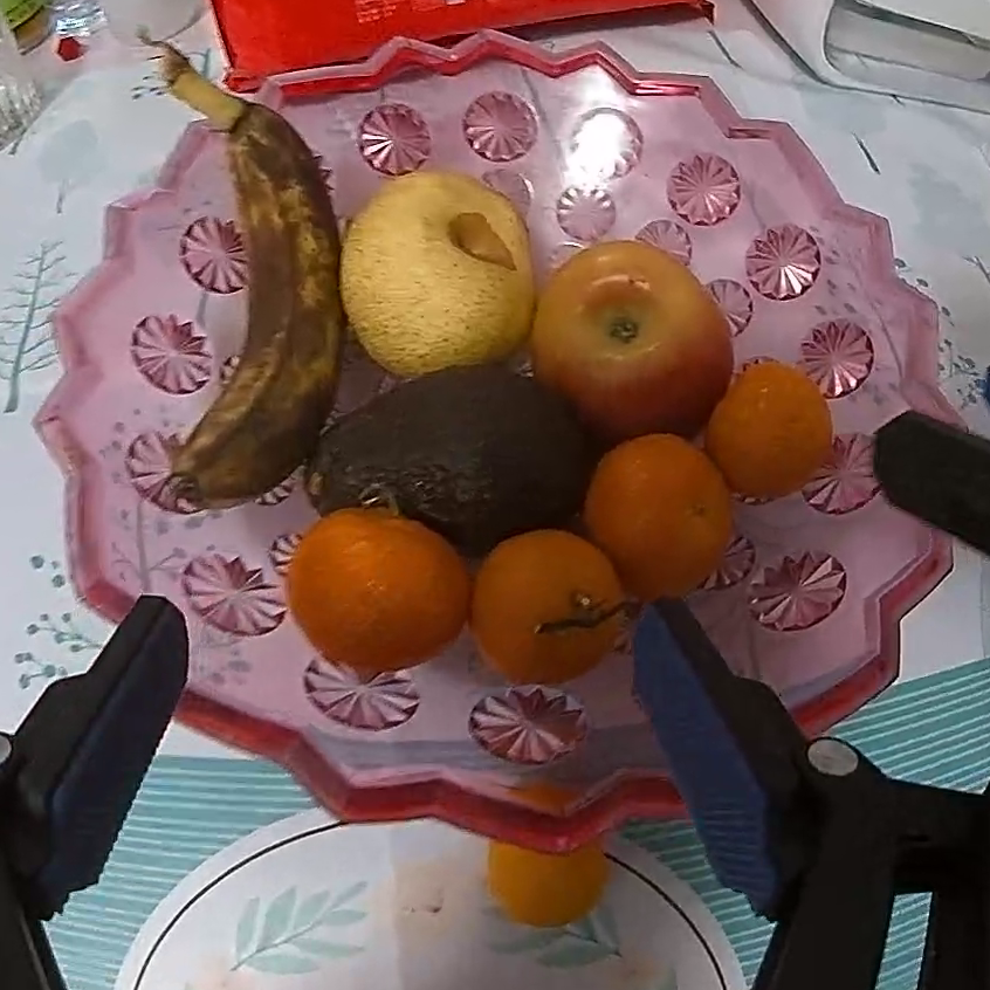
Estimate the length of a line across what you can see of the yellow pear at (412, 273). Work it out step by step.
Actual size ≈ 6.3 cm
Endpoints: (341, 288), (528, 251)
Size in pixels = √((528 − 341)² + (288 − 251)²) = 191 px
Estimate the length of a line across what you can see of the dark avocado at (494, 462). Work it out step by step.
Actual size ≈ 7.2 cm
Endpoints: (342, 419), (585, 488)
Size in pixels = √((585 − 342)² + (488 − 419)²) = 253 px
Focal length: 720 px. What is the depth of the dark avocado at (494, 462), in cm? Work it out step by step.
Depth = focal length × actual size ÷ size in pixels = 720 × 7.2 ÷ 253 = 20.5 cm
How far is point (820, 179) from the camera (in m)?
0.221
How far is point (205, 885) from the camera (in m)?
0.185
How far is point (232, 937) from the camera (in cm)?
17.6
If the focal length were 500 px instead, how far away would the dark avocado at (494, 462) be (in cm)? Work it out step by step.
Depth = focal length × actual size ÷ size in pixels = 500 × 7.2 ÷ 253 = 14.2 cm
